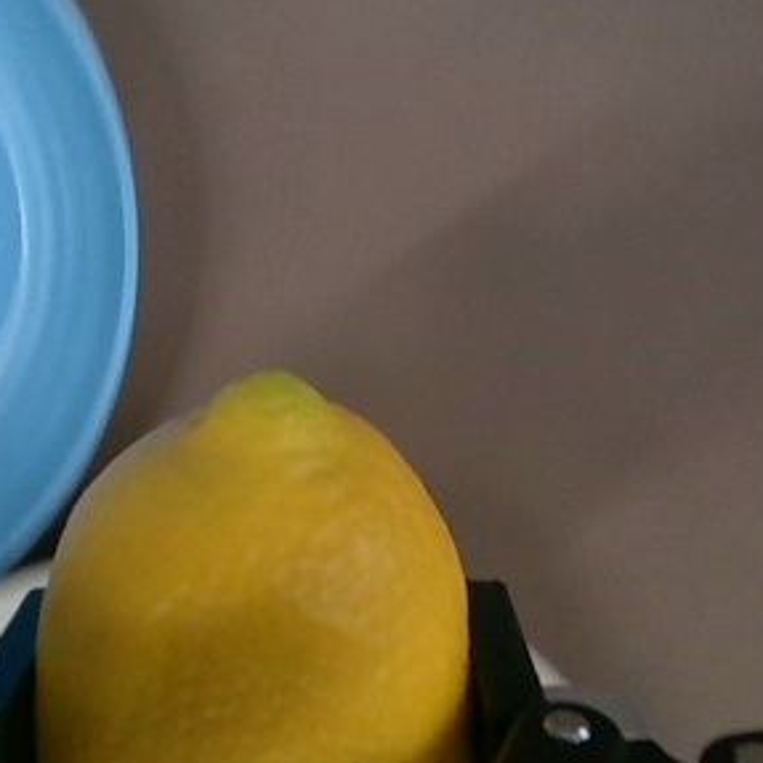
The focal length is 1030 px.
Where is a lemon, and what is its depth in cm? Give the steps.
Location: (253, 628)
Edge pixels: (41, 630), (466, 630)
Size in pixels = 466 − 41 = 425 px
Real size ≈ 5.2 cm
Distance from the camera = focal length × real size / size in pixels = 1030 × 5.2 / 425 = 12.6 cm
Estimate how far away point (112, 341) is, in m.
0.224
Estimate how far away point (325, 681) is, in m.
0.114
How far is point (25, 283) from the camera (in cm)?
23.4
